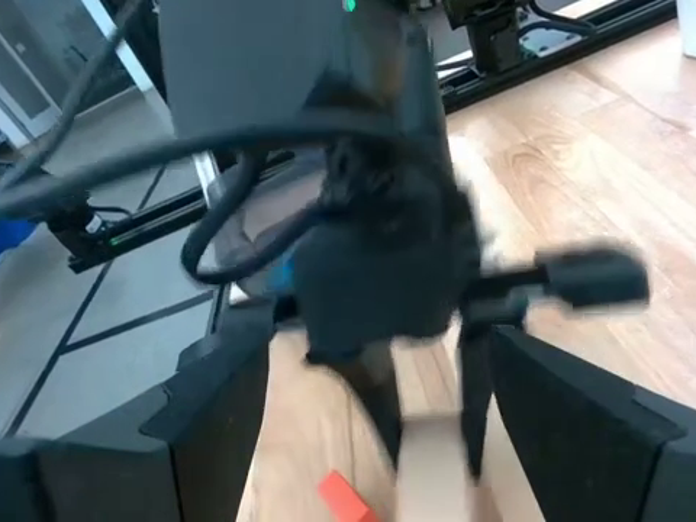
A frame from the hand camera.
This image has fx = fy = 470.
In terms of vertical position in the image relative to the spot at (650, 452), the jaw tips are further up.
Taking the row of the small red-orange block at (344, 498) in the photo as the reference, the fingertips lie above it.
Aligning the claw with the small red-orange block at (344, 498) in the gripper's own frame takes 0 cm to the left and 14 cm down.
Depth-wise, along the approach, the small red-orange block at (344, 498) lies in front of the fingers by 9 cm.
